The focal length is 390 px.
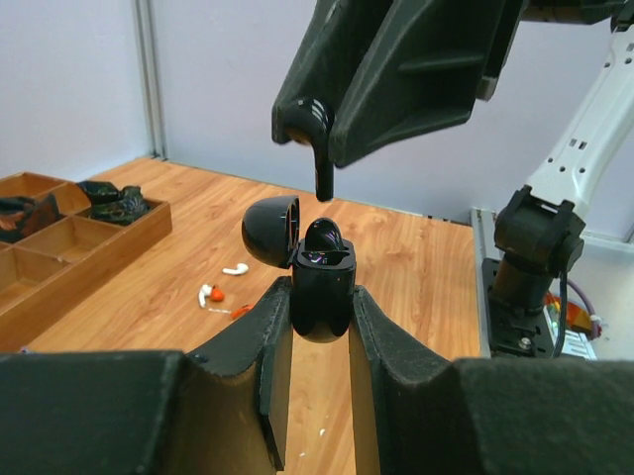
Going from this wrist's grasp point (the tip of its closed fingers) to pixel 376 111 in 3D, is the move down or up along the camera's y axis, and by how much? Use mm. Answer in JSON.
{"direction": "up", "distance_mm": 58}

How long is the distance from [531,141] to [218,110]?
63.5cm

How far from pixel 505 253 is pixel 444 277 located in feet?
0.318

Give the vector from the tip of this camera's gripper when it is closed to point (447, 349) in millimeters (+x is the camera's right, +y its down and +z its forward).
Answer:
(138, 102, 278)

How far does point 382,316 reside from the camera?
0.348ft

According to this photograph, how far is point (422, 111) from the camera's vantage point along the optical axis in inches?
5.69

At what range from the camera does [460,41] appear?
0.448 feet

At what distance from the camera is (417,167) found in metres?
0.781

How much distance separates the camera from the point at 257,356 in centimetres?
7.7

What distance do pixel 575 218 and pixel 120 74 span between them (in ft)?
2.747

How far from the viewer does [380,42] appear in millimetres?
114

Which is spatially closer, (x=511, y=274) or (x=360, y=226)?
(x=511, y=274)

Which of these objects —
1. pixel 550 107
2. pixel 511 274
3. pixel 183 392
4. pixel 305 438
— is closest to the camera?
pixel 183 392

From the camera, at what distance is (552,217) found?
0.419 m

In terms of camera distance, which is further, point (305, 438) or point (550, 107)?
point (550, 107)

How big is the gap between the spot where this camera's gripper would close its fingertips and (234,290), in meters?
0.352

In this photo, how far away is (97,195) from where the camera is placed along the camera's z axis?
19.33 inches

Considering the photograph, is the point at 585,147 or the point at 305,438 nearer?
the point at 305,438

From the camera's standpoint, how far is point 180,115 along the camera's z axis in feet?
2.881

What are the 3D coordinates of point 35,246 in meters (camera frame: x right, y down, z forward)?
(-0.344, 0.007, 0.456)

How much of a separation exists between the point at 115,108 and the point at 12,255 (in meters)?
0.466

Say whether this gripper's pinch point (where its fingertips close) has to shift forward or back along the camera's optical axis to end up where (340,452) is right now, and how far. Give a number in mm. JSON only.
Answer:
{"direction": "forward", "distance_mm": 164}

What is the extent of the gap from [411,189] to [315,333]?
71.7 centimetres

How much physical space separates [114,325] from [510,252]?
455mm

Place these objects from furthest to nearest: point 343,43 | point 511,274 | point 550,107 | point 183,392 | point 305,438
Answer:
point 550,107 > point 511,274 > point 305,438 > point 343,43 > point 183,392

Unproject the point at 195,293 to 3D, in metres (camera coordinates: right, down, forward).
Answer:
(-0.155, 0.064, 0.469)

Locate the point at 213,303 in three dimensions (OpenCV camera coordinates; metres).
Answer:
(-0.129, 0.073, 0.456)
